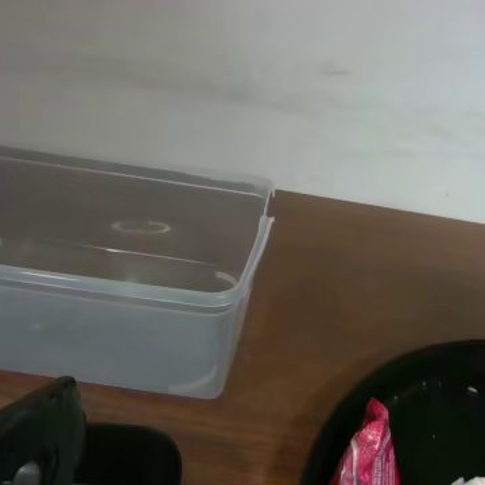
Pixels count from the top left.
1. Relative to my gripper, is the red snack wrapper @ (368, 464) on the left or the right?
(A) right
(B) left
(A)
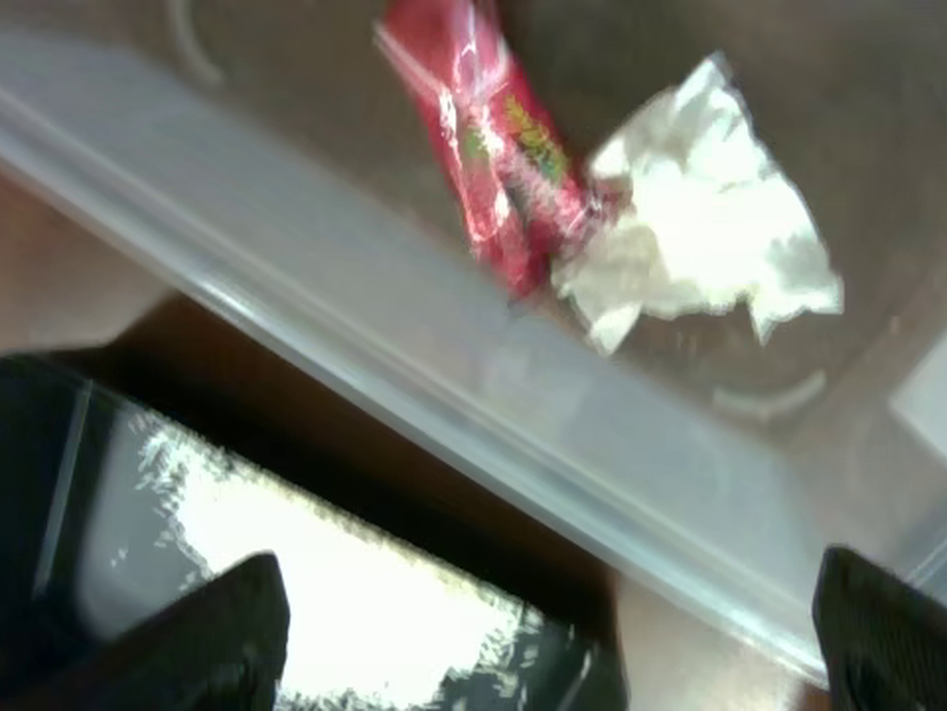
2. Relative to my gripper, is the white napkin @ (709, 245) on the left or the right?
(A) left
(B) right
(B)
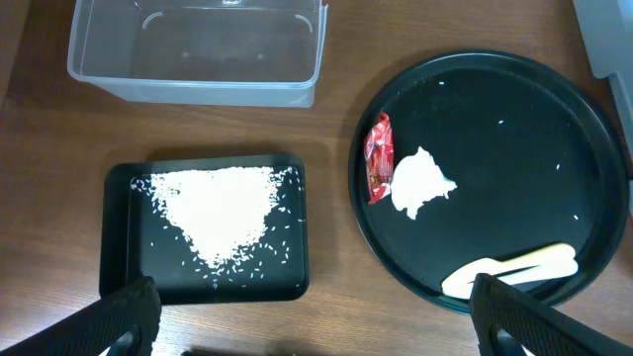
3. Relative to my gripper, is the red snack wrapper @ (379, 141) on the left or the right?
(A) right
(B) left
(A)
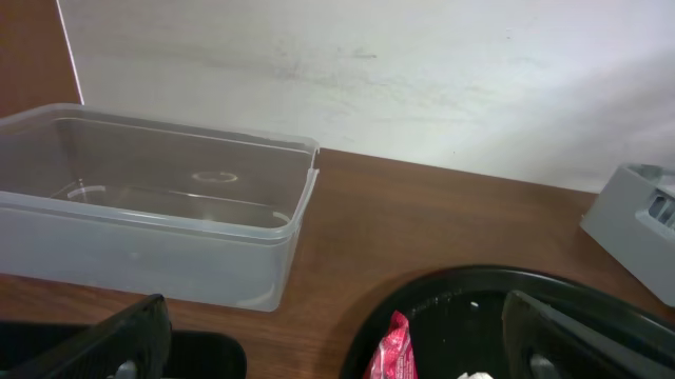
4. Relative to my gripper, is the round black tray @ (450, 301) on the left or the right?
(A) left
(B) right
(B)
